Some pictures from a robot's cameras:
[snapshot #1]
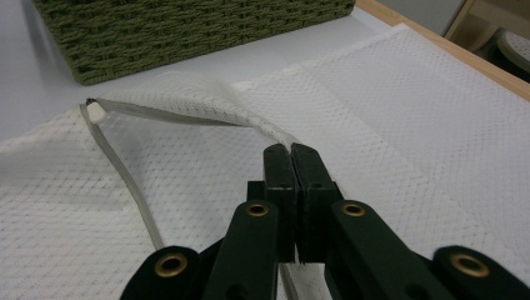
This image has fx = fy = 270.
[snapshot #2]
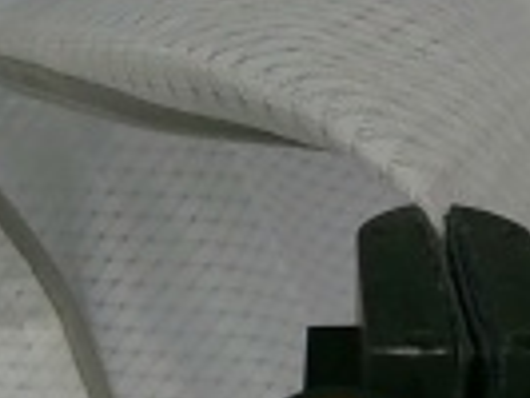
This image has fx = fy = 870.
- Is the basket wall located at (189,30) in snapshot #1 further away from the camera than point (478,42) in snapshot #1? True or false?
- false
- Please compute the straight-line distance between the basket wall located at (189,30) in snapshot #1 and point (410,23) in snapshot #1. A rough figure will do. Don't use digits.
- thirty-seven centimetres
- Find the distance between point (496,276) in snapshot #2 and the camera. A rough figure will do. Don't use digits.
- nine centimetres
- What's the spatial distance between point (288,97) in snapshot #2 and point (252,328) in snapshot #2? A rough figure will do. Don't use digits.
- eleven centimetres
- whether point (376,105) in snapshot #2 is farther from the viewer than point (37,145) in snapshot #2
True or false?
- false
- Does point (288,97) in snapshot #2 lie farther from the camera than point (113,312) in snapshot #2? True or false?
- false
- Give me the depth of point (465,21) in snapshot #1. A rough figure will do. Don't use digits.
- one hundred seventeen centimetres
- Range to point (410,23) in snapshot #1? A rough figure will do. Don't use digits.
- forty-five centimetres
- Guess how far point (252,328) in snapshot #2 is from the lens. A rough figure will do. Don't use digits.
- twenty-five centimetres
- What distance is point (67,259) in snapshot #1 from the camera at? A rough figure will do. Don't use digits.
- seventeen centimetres
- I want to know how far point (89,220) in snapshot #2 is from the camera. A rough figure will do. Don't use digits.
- twenty-six centimetres
